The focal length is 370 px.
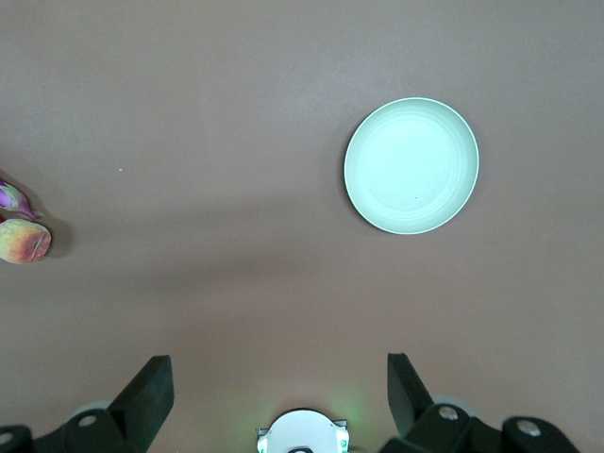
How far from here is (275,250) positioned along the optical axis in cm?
65.5

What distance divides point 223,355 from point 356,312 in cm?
27.0

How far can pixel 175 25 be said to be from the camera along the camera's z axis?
563mm

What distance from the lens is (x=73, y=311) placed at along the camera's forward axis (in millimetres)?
680

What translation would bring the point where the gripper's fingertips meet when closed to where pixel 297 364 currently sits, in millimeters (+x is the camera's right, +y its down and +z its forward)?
(-2, 208, 549)

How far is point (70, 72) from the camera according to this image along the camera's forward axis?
22.75 inches

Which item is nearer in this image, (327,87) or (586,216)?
(327,87)

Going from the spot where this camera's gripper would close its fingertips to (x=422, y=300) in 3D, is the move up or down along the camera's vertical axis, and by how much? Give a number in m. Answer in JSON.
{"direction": "down", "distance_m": 0.076}

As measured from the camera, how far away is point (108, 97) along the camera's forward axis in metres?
0.588

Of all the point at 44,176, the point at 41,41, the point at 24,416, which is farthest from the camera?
the point at 24,416

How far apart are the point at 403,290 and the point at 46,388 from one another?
72.6cm

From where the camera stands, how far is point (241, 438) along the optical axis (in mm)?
755

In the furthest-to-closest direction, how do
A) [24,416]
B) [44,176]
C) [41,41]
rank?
1. [24,416]
2. [44,176]
3. [41,41]

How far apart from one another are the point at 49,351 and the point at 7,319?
0.316 feet

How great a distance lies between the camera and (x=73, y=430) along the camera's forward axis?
9.9cm

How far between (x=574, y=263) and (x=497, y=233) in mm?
161

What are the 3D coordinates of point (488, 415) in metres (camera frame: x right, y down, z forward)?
(0.381, 0.389, 0.748)

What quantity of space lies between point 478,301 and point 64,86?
810mm

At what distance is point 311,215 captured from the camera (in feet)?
2.101

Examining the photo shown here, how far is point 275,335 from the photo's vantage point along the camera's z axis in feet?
2.286

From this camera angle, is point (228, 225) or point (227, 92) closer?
point (227, 92)

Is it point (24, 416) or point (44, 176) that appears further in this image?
point (24, 416)

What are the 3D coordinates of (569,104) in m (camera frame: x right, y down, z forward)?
(0.439, -0.205, 0.598)

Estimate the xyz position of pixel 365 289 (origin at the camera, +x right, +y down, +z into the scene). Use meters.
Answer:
(0.114, 0.113, 0.675)

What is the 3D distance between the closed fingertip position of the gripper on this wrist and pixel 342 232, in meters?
0.494

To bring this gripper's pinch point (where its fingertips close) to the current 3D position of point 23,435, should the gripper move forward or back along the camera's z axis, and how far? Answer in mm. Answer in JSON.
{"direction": "back", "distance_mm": 67}

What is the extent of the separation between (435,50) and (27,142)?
685 mm
